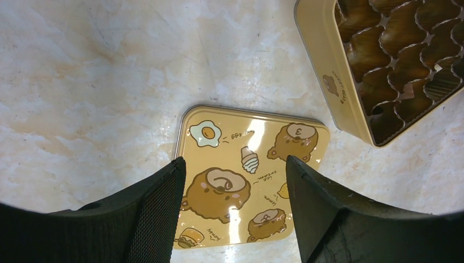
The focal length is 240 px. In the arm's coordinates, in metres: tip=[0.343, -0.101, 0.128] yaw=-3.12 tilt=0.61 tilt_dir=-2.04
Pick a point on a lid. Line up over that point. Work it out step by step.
Lid: pixel (262, 145)
Where the gripper would land: (204, 119)
Gap right in the image ≈ 0.065 m
Gap up in the image ≈ -0.036 m
Image right, in the arm's axes = (cos(yaw), sin(yaw)) = (cos(-3.12), sin(-3.12)) = (-1.000, -0.022)
Image up, in the arm's axes = (-sin(yaw), cos(yaw)) = (0.022, -1.000)
Move = gap right · image right + gap up · image up = 0.065 · (-1.000, -0.022) + (-0.036) · (0.022, -1.000) = (-0.066, 0.035) m
Target = tip + move = (0.343, -0.101) + (-0.066, 0.035) = (0.277, -0.066) m
Length of the move = √((-0.066)² + 0.035²) = 0.075 m
Lined up to begin with (within 0.02 m)? 0.075 ≥ 0.02, so no
